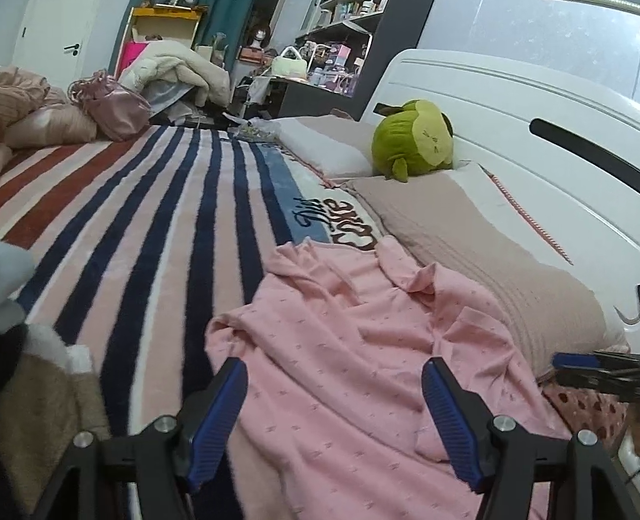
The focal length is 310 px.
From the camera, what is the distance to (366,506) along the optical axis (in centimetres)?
16.3

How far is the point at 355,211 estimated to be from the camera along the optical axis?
70.6 cm

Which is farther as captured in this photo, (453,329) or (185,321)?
(453,329)

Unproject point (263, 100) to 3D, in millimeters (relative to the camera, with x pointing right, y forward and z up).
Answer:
(-328, 1572, 907)

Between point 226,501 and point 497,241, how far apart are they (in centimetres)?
61.2

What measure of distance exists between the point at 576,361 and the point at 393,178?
611mm

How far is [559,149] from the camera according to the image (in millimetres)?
601

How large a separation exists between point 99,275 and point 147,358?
0.143 meters

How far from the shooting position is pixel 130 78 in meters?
1.189

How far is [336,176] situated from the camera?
844 millimetres

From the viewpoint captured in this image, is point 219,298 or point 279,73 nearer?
point 219,298

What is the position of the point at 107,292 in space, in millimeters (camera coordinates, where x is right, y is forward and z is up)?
(-231, 275, -31)

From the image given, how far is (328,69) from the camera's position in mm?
1825

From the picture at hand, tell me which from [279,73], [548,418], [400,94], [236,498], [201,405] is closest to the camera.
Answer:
[201,405]

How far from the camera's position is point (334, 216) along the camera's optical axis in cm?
64.4

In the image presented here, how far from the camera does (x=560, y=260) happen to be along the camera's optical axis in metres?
0.553

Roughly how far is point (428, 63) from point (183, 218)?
1.193 metres

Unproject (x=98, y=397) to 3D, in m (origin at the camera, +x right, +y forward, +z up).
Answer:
(-0.170, 0.171, -0.099)

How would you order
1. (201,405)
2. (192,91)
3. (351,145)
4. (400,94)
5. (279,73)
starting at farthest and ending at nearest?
(279,73), (192,91), (400,94), (351,145), (201,405)

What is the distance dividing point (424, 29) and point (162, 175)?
1.527 meters

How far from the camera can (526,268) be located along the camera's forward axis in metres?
0.426

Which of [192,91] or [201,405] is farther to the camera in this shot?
[192,91]

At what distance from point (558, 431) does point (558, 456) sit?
0.334 metres
